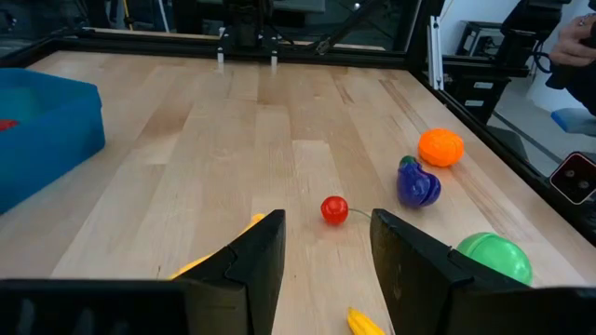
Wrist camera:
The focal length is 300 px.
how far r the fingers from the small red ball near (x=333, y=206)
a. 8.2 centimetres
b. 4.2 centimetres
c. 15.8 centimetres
c
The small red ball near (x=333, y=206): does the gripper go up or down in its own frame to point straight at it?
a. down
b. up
a
